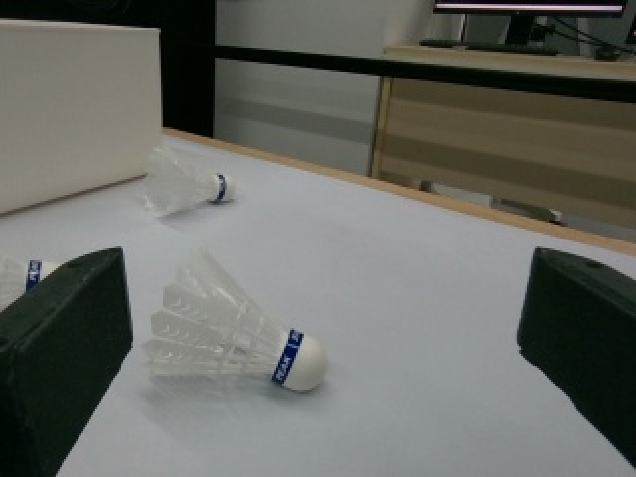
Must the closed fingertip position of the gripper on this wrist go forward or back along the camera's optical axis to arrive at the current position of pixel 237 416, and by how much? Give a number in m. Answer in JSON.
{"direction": "forward", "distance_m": 0.074}

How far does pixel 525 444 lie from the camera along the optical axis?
190mm

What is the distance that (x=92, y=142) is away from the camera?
38.5 centimetres

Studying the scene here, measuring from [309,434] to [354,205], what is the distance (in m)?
0.279

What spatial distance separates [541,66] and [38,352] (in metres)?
1.440

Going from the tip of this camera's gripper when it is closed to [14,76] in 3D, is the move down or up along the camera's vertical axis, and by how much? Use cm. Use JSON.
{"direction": "up", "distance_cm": 13.0}

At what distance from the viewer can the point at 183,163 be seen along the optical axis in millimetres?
390

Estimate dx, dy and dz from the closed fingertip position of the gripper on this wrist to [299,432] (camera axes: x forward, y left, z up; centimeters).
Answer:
(7.0, 0.8, -7.6)

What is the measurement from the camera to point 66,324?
66 mm

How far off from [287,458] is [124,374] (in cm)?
8.9

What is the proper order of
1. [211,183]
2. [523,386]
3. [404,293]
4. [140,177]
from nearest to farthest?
[523,386]
[404,293]
[211,183]
[140,177]

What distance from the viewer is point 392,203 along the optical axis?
17.56 inches

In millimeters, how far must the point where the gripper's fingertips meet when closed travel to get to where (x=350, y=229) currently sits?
268

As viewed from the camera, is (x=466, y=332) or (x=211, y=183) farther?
(x=211, y=183)

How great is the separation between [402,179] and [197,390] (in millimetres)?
1489

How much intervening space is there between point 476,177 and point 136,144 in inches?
48.17

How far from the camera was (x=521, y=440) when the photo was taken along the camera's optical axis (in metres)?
0.191

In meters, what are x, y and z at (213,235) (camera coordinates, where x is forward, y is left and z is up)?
(0.345, 0.085, 0.002)

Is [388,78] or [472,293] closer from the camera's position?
[472,293]

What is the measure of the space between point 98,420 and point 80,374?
0.131 metres

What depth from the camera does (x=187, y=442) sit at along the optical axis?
172mm

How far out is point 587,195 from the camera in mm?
1290

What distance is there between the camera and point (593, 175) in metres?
1.267

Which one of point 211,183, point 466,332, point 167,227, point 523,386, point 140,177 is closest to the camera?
point 523,386

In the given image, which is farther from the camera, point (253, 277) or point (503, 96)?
point (503, 96)

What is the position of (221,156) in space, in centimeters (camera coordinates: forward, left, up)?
(55.8, 12.7, 10.8)

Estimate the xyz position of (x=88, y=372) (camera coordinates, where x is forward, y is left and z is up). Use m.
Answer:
(0.072, 0.040, -0.023)
